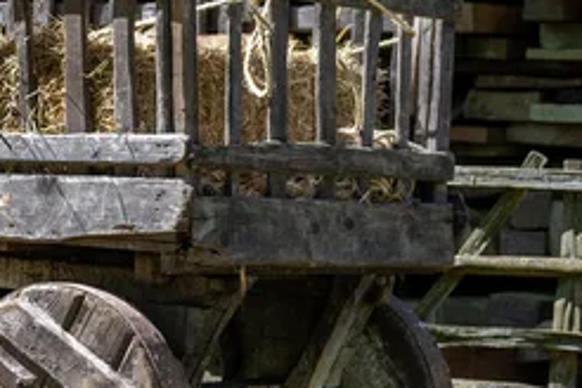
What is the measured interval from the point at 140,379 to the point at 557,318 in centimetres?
348

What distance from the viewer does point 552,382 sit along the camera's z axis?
29.9ft

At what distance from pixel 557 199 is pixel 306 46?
342 cm

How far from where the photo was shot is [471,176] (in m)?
9.37

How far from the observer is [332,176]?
6394 millimetres

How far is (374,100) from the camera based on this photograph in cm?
655

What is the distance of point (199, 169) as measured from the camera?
19.9ft

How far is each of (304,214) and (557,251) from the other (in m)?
4.14

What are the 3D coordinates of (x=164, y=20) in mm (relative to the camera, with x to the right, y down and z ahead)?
(-376, -516, 6045)

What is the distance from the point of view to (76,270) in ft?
21.7

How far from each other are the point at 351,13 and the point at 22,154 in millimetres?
1419

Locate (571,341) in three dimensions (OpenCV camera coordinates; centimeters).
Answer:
(122, 64, 891)

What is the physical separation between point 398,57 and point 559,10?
13.2 feet

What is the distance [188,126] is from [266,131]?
1.66ft

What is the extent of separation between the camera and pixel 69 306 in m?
6.23

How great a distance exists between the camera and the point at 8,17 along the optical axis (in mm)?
6519

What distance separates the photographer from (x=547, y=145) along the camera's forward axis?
10.8m

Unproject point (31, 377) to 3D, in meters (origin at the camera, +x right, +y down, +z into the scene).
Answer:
(-0.80, 0.57, 6.31)
